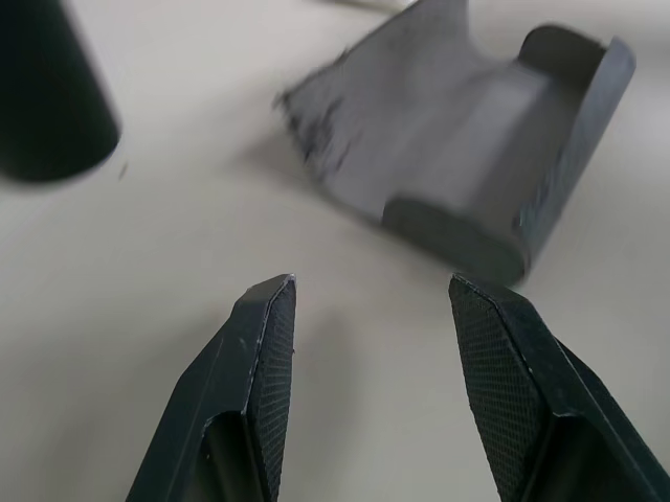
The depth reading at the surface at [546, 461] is 6.1cm.
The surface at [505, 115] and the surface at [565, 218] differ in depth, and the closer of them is the surface at [565, 218].
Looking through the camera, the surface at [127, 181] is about 19.0cm away.
